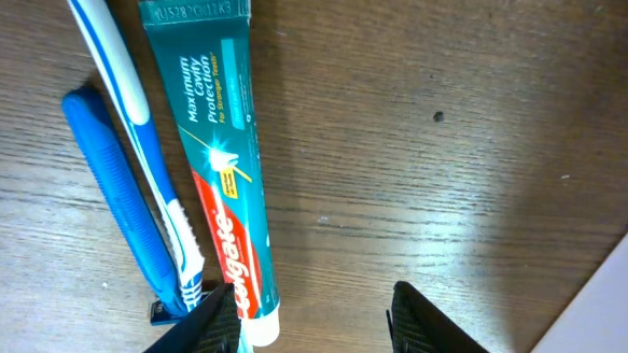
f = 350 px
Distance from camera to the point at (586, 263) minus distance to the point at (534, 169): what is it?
That's about 2.5 cm.
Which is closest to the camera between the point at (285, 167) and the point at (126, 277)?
Pretty sure it's the point at (285, 167).
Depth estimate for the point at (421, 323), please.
I'd estimate 7.0 cm.
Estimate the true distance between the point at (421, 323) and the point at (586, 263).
About 14.2 cm, straight-line.
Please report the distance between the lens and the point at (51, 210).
Its depth is about 14.8 cm.
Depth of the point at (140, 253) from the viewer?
The camera is 14.3 cm from the point at (140, 253).
